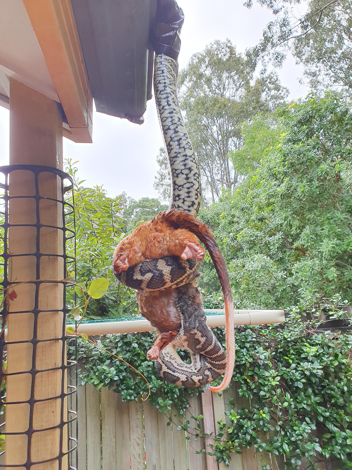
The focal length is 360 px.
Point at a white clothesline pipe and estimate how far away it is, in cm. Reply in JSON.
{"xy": [211, 322], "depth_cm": 121.9}
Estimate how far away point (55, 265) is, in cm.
75.8
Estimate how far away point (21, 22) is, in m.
0.63
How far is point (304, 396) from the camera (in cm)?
182.2
